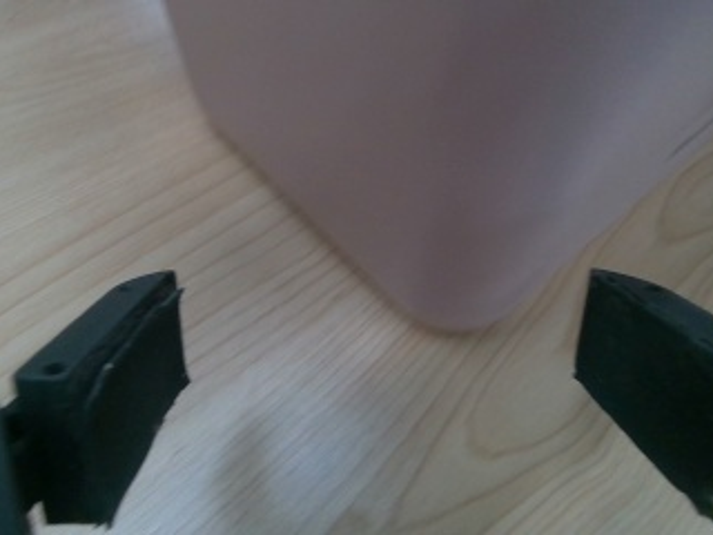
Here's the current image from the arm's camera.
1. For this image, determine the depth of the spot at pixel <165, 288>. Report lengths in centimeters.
8.9
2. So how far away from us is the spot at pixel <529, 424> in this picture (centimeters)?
13.5
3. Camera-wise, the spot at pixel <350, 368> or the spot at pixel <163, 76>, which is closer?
spot at pixel <350, 368>
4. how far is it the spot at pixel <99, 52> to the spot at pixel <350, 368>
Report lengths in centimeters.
19.1
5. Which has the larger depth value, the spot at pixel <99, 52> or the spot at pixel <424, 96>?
spot at pixel <99, 52>
